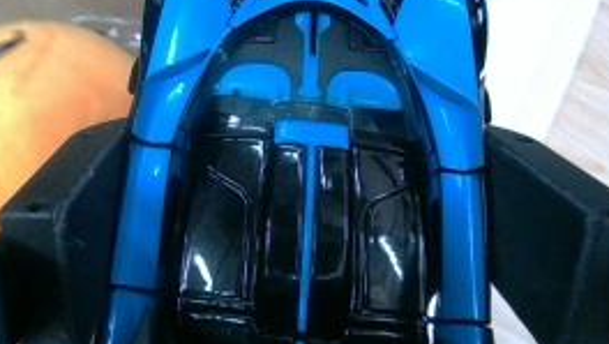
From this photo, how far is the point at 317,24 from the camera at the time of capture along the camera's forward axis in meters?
0.089

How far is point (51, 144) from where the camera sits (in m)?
0.171

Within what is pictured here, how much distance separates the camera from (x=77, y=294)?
0.216 ft

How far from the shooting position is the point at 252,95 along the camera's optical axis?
8.5 centimetres

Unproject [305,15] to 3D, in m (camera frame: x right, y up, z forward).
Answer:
(0.000, 0.028, 0.089)

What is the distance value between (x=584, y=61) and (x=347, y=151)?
31.3cm

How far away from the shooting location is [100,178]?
0.236ft

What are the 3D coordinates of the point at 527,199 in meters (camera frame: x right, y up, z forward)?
(0.034, -0.004, 0.081)

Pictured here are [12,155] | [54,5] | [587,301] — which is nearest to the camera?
[587,301]

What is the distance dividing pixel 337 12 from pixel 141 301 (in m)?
0.058

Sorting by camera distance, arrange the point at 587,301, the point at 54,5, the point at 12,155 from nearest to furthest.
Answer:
the point at 587,301 < the point at 12,155 < the point at 54,5

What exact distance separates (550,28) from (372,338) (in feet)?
1.043

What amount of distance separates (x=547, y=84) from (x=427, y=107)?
0.275 metres

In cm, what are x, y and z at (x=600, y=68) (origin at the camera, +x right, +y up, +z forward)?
(18.6, 6.7, 33.5)

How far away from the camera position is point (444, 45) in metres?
0.090

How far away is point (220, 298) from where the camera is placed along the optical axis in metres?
0.079

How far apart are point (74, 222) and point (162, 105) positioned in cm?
2.6

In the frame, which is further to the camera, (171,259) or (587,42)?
(587,42)

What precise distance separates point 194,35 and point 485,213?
2.24 inches

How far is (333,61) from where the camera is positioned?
88mm

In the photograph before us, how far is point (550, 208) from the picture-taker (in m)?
0.076

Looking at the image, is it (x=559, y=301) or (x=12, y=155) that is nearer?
(x=559, y=301)
